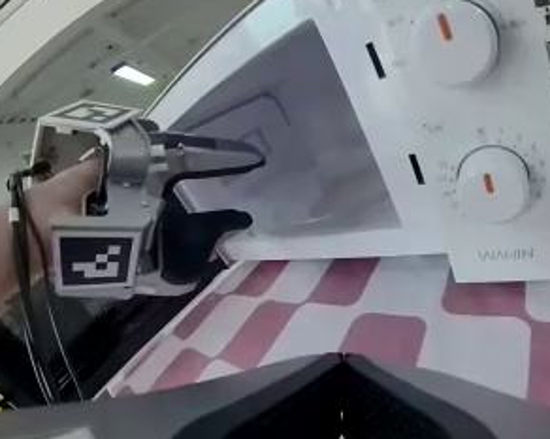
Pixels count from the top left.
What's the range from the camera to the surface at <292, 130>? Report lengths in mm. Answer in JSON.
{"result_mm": 556}
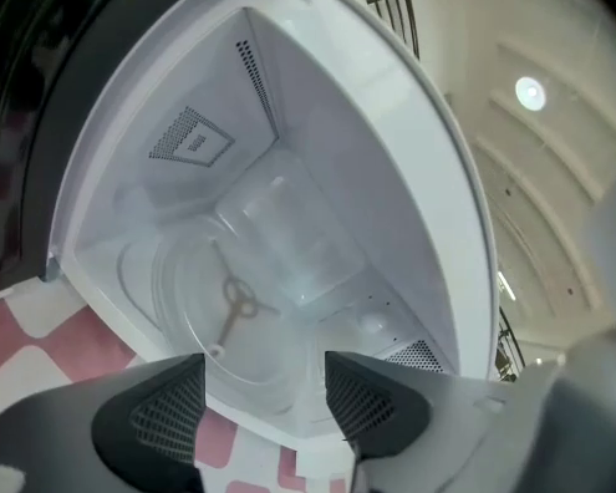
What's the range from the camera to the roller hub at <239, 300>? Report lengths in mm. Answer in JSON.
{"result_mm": 235}
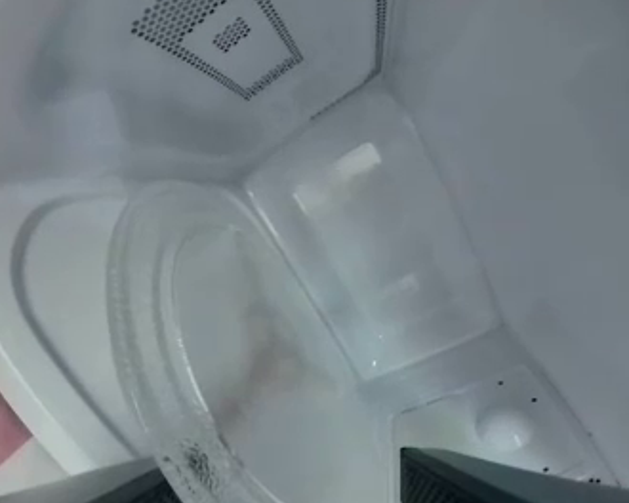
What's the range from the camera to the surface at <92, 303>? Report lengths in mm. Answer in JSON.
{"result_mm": 100}
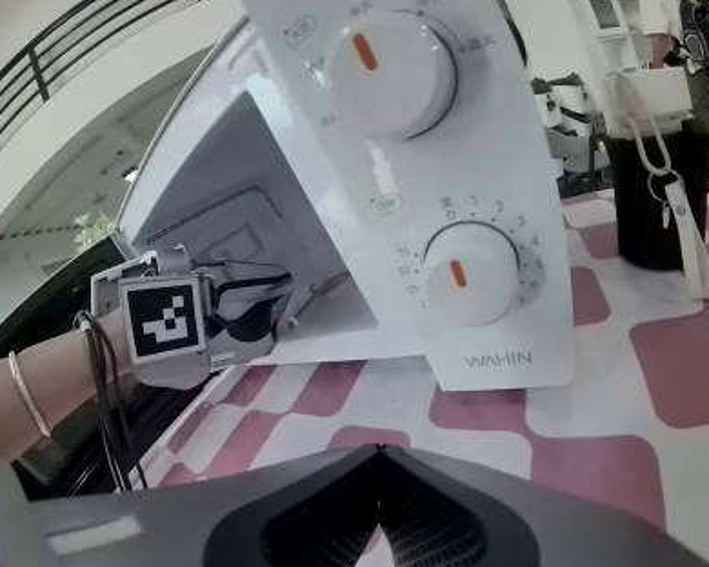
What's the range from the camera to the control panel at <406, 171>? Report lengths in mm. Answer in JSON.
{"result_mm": 100}
